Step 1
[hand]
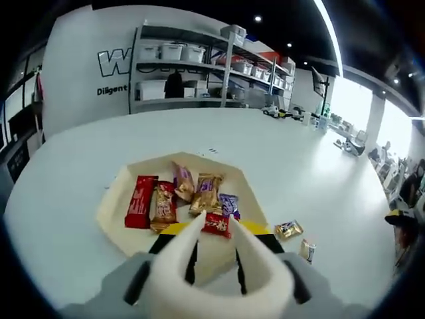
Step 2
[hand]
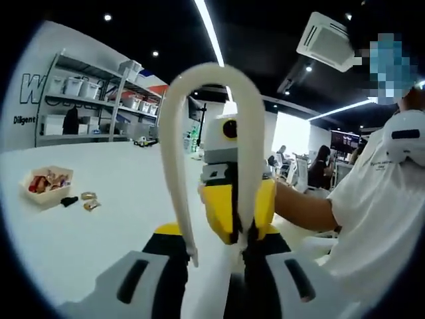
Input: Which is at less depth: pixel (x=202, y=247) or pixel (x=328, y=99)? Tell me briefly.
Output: Pixel (x=202, y=247) sits closer.
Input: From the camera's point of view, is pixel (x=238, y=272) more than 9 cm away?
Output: Yes.
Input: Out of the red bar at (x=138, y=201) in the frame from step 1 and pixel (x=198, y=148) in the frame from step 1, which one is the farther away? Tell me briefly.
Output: Pixel (x=198, y=148) in the frame from step 1 is the more distant one.
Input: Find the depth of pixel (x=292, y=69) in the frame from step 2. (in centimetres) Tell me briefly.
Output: About 245.4 cm from the camera.
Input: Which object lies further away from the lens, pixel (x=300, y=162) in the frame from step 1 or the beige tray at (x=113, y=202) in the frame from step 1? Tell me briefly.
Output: Pixel (x=300, y=162) in the frame from step 1 is deeper.
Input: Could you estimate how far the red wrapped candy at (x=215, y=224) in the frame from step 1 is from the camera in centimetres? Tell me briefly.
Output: 14.6 cm from the camera.
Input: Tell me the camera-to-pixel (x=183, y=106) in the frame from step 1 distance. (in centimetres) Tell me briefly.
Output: About 241.1 cm.
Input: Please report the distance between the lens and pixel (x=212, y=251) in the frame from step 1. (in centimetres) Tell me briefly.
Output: It's 12.7 cm away.
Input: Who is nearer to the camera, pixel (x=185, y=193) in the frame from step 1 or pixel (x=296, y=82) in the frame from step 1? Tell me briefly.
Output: Pixel (x=185, y=193) in the frame from step 1 is closer to the camera.
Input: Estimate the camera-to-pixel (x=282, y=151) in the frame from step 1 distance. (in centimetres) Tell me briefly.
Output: About 40.6 cm from the camera.
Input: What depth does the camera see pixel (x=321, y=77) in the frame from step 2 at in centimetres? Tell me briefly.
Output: 225.6 cm.
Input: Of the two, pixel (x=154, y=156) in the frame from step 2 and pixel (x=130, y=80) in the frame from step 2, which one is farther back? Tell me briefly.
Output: My answer is pixel (x=130, y=80) in the frame from step 2.
